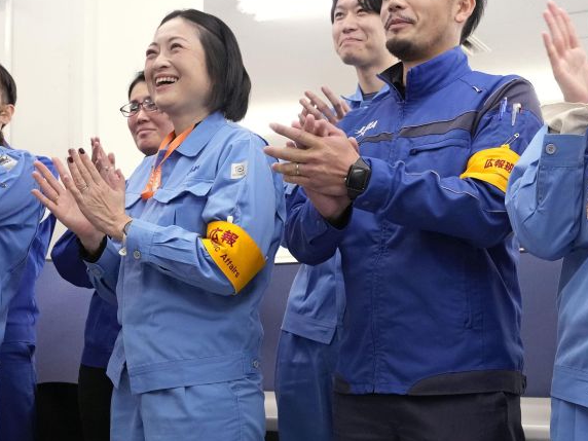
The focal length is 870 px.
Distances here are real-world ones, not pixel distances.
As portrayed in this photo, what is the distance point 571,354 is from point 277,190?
0.90 meters

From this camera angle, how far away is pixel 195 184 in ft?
6.61

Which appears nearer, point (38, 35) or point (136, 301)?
point (136, 301)

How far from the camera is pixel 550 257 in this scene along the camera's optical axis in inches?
54.9

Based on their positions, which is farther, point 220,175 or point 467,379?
point 220,175

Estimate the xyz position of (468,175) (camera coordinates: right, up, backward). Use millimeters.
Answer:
(338, 87, -1669)

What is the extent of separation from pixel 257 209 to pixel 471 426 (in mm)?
664

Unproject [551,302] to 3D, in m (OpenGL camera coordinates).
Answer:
(0.76, -0.25, -2.54)

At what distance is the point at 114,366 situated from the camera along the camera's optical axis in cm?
199

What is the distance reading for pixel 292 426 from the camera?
209cm

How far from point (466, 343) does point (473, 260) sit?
0.17m

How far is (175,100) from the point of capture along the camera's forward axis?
2.15 metres

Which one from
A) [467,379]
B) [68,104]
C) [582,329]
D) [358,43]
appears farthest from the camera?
[68,104]

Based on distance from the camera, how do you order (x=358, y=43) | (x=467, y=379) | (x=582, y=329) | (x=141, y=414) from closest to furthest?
(x=582, y=329) < (x=467, y=379) < (x=141, y=414) < (x=358, y=43)

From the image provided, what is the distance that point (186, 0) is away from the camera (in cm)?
487

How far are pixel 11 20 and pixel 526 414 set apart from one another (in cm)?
336

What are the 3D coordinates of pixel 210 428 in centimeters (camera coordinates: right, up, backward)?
(-16, -42, -181)

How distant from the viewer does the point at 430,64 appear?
6.08 ft

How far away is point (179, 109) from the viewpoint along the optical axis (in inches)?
85.1

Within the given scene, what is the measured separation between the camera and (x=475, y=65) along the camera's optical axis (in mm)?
7467

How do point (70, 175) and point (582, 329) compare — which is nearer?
point (582, 329)

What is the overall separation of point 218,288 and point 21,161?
0.88 metres

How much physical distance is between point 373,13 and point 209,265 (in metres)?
1.04
